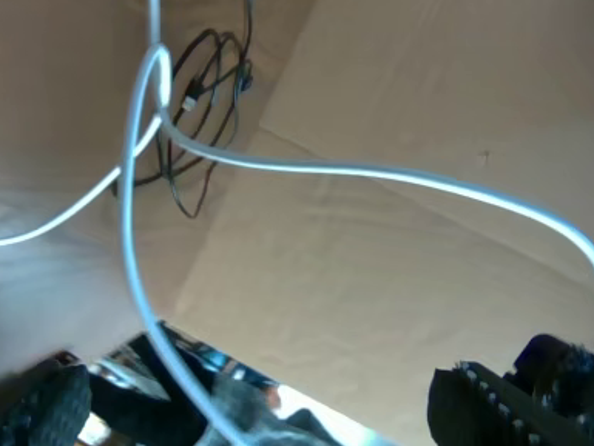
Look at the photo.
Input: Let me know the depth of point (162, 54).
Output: Roughly 45.3 centimeters from the viewpoint.
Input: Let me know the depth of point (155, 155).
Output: Roughly 55.8 centimeters from the viewpoint.
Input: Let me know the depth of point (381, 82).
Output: Roughly 85.3 centimeters from the viewpoint.
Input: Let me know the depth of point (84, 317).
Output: Roughly 59.1 centimeters from the viewpoint.
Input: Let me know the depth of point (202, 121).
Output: Roughly 63.8 centimeters from the viewpoint.
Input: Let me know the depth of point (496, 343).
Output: Roughly 87.9 centimeters from the viewpoint.
